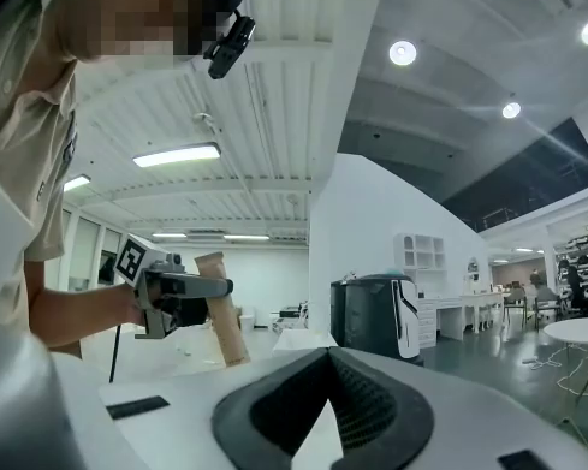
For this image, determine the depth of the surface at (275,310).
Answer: 5.3 m
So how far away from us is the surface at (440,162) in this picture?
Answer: 5.9 m
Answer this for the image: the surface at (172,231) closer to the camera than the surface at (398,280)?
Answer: No
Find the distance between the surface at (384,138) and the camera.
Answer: 5.6 m
